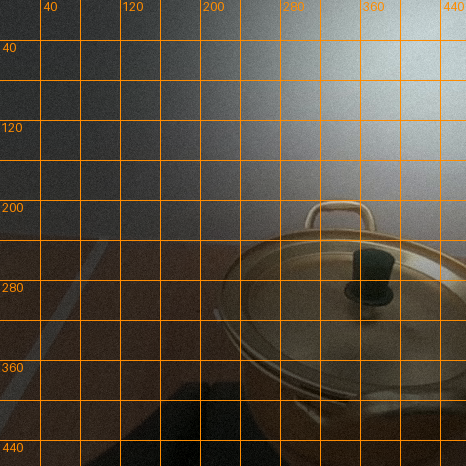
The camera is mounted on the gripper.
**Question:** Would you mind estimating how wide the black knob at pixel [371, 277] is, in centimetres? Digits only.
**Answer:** 2.1

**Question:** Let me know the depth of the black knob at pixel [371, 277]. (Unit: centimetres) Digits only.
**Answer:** 27.4

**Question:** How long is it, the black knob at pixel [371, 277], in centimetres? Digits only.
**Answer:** 3.4

